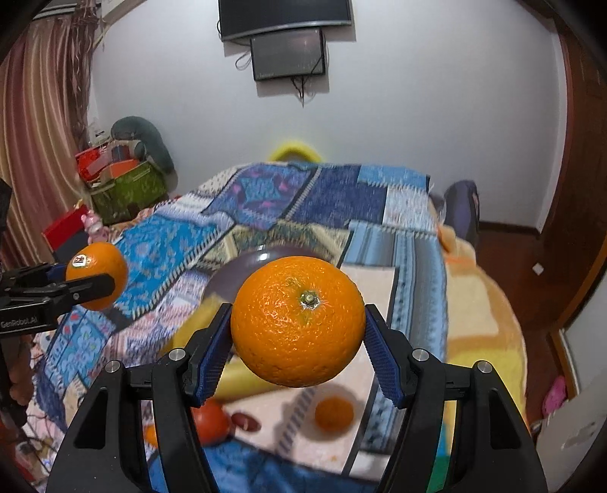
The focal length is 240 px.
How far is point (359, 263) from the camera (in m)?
0.374
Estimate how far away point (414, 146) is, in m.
1.160
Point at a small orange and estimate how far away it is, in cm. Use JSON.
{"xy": [298, 312], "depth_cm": 9.1}
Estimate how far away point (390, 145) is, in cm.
119.3
